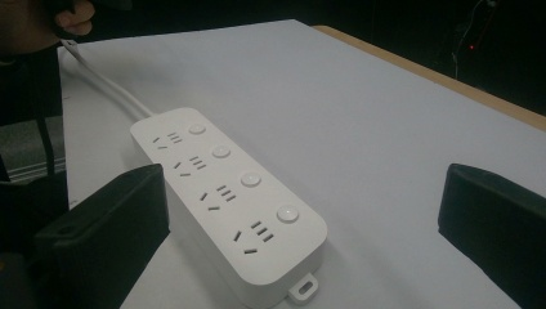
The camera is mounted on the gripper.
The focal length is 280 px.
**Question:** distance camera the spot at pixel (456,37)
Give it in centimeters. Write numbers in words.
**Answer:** One hundred seventy-eight centimetres

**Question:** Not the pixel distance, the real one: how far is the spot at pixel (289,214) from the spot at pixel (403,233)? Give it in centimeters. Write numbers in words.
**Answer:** Ten centimetres

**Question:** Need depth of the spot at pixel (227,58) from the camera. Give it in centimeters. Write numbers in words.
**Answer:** Forty-eight centimetres

